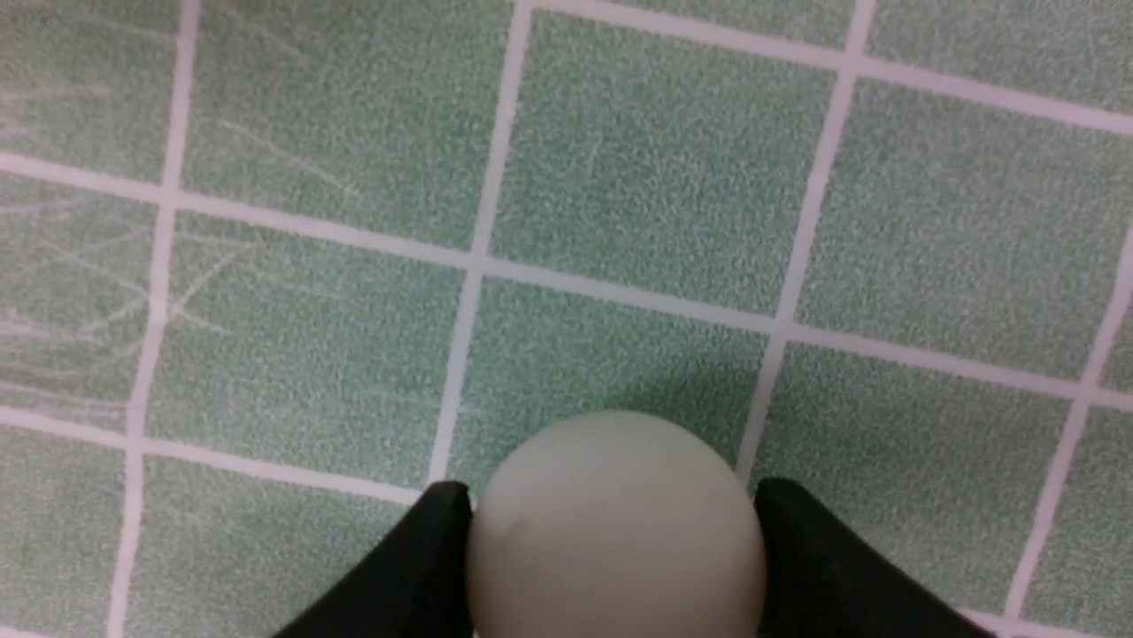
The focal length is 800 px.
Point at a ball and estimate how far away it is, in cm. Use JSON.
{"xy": [615, 539], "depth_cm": 9.4}
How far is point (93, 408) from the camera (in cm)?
12.9
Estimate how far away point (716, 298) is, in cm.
12.4
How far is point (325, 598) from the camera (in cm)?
8.5
